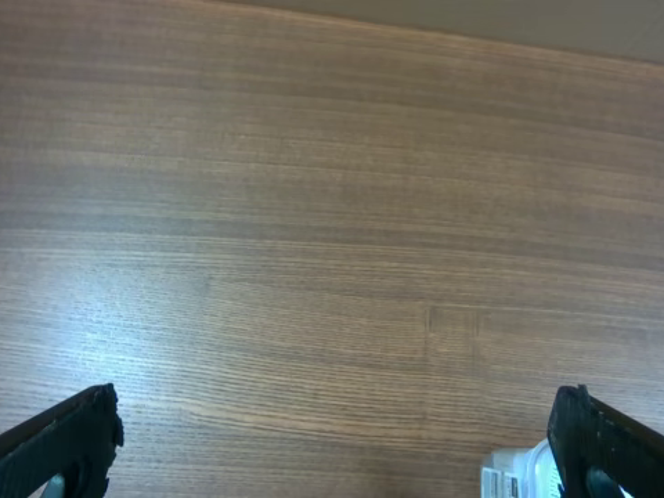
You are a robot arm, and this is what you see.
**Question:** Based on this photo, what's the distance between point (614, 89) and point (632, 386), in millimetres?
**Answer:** It's about 286 millimetres.

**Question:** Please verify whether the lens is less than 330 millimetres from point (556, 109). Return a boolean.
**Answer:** False

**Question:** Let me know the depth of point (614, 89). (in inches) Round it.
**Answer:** Point (614, 89) sits about 17 inches away.

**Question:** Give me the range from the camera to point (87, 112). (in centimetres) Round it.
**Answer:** 38 centimetres from the camera.

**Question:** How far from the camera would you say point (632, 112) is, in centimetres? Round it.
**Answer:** The camera is 42 centimetres from point (632, 112).

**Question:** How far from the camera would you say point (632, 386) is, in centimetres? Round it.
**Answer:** Depth: 32 centimetres.

